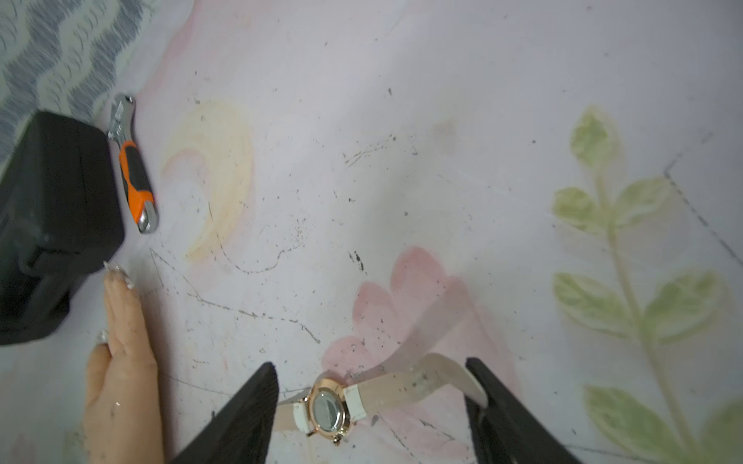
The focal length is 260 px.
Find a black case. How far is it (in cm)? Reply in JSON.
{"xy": [60, 213], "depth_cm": 26.9}
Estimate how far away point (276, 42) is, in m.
0.228
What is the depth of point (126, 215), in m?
0.314
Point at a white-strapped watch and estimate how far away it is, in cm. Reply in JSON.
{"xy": [326, 413], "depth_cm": 16.5}
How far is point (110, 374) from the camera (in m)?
0.240
